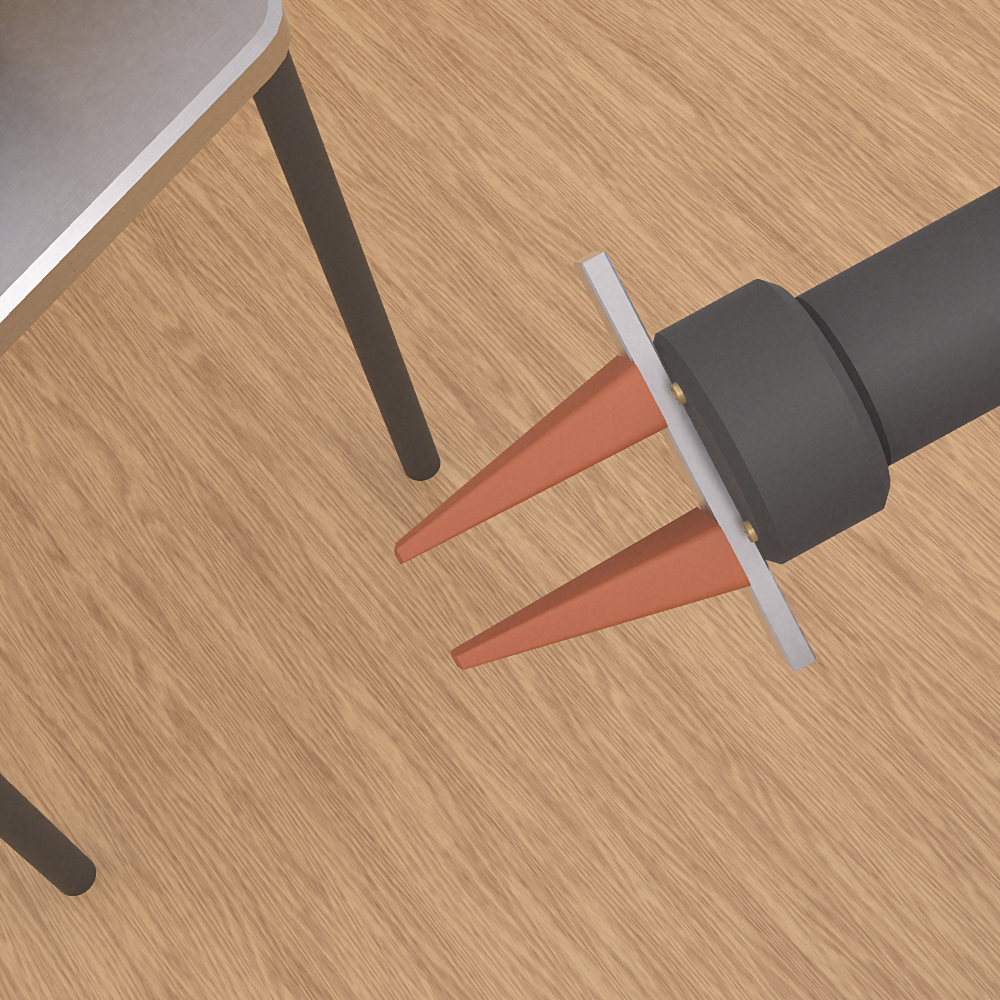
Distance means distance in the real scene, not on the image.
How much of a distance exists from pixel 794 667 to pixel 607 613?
4.4 cm

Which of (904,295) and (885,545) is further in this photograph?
(885,545)

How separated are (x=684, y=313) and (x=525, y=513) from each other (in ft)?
0.667

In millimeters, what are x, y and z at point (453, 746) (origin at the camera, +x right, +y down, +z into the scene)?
(-31, 166, 1258)

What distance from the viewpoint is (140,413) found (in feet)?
4.737

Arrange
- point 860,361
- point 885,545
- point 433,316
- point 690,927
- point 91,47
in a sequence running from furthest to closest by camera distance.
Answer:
point 433,316
point 885,545
point 690,927
point 91,47
point 860,361

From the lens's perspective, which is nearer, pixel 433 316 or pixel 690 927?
pixel 690 927

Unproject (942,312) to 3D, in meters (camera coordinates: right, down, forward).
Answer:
(0.093, -0.039, 0.390)

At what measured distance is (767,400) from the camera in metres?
0.383

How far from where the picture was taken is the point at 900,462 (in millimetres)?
1311

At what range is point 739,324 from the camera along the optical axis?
39.2 cm

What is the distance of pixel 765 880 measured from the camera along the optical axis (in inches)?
46.31

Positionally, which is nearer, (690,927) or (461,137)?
(690,927)

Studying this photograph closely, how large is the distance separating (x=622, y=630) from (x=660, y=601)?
34.71 inches

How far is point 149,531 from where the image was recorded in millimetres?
1387

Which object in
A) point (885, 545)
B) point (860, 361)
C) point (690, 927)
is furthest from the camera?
point (885, 545)

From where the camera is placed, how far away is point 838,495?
0.390 m

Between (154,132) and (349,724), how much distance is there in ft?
1.568

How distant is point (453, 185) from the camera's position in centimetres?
150.7

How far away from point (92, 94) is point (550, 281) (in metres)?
0.533

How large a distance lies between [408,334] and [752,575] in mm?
1049

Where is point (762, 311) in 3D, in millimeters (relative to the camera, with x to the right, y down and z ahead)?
(55, -40, 392)

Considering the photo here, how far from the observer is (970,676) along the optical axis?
4.010 ft
